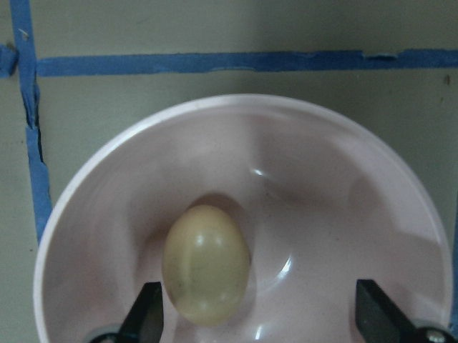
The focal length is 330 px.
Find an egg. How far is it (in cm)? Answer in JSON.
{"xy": [205, 257], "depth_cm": 15.0}
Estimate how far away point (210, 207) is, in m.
0.161
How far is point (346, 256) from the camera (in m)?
0.166
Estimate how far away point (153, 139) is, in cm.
14.6
